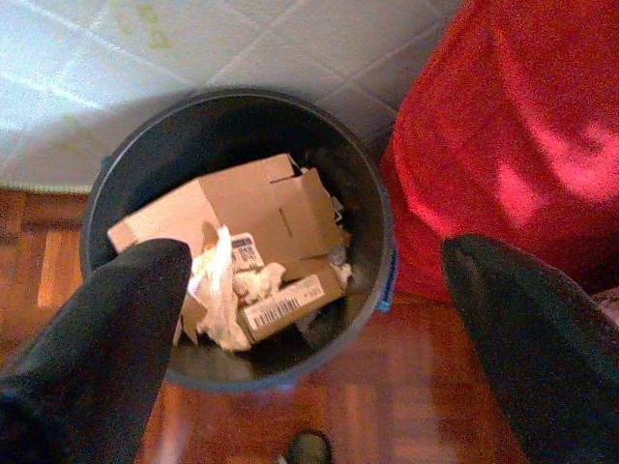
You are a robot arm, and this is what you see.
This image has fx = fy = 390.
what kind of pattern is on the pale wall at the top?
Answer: it has a grid of diagonal lines that makes it look tiled or quilted.
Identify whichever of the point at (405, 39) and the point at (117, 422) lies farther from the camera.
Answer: point at (405, 39)
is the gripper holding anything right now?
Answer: no, its dark fingers are spread open with nothing between them gripped.
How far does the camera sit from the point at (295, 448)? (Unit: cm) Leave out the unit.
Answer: 62.2
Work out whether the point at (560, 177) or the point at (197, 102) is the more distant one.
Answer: point at (197, 102)
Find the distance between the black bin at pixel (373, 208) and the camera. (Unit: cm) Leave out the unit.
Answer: 44.4
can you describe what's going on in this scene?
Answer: the camera is looking down into a round black bin with cardboard and crumpled white paper inside. the bin sits on a wooden floor next to a pale wall, with some bright red fabric on the right. two dark gripper fingers reach in from the left and right sides.
